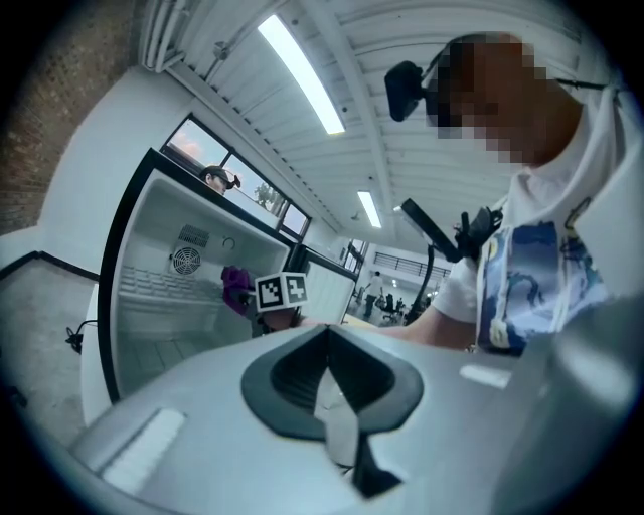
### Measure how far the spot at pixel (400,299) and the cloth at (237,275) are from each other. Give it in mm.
approx 4425mm

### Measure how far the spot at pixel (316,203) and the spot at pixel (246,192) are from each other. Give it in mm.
approx 1655mm

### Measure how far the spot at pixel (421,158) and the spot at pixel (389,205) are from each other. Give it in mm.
approx 971mm

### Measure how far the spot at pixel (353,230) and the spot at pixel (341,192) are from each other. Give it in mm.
approx 1709mm

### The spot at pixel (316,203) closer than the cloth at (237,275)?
no

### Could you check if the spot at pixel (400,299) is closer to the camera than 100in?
no

